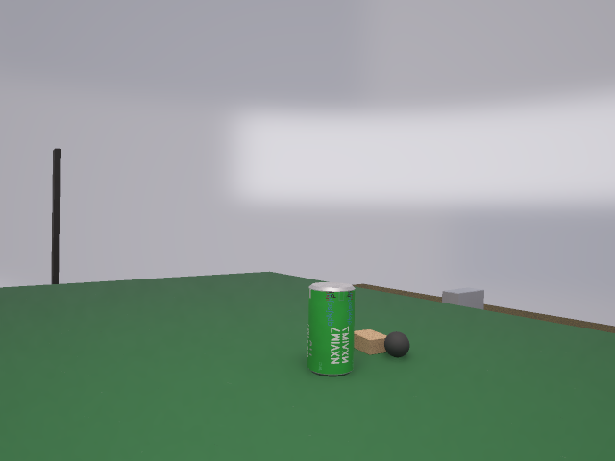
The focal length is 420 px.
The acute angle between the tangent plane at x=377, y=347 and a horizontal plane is 90 degrees.
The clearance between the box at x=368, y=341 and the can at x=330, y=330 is 64 millimeters.
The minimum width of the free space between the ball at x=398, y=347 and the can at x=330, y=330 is 74 millimeters.
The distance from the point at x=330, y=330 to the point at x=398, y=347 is 142 millimeters.
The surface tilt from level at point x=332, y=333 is 90 degrees.
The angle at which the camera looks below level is 1 degree.
